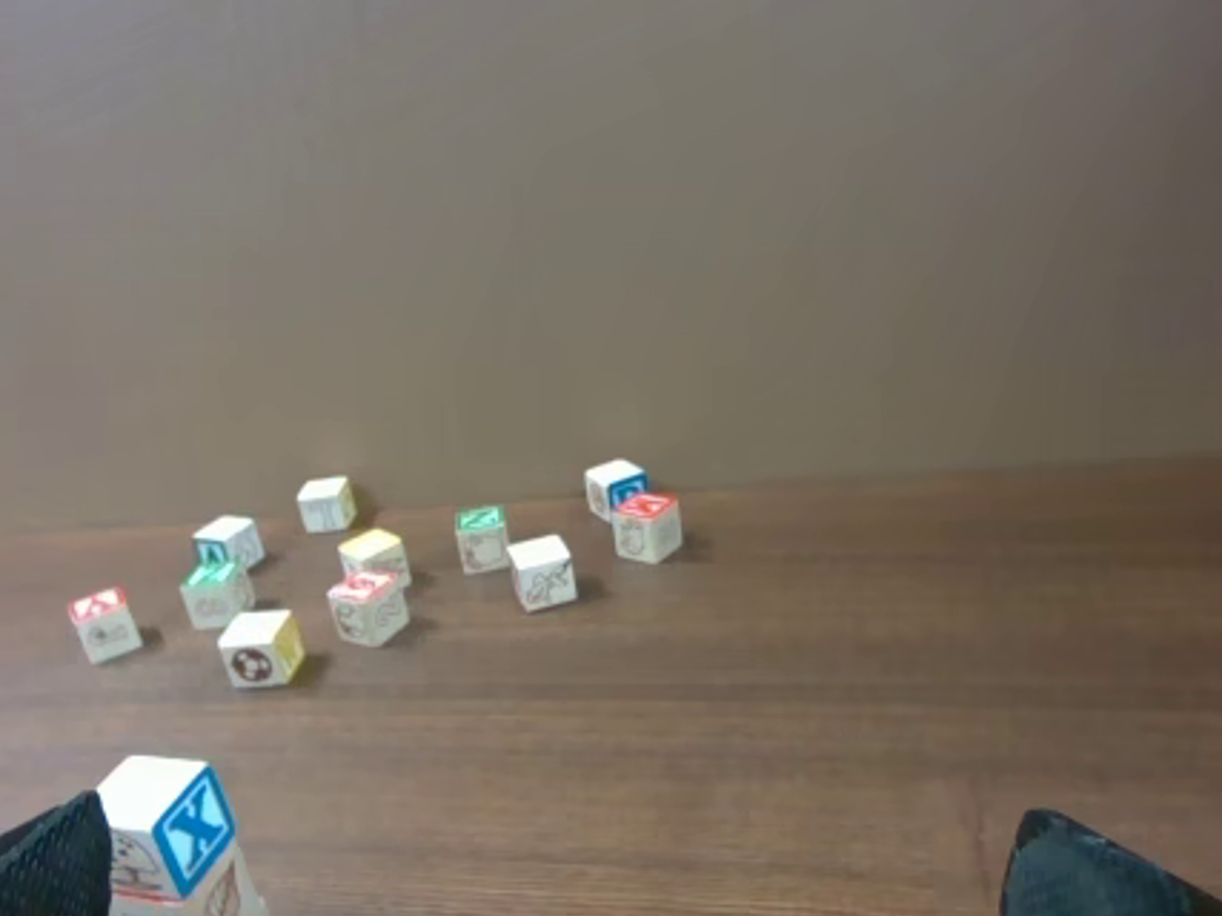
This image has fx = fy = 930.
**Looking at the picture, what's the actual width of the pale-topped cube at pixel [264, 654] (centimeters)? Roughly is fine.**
The pale-topped cube at pixel [264, 654] measures 4 centimeters across.

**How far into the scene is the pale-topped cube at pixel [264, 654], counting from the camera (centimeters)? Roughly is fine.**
In camera coordinates, the pale-topped cube at pixel [264, 654] has a depth of 48 centimeters.

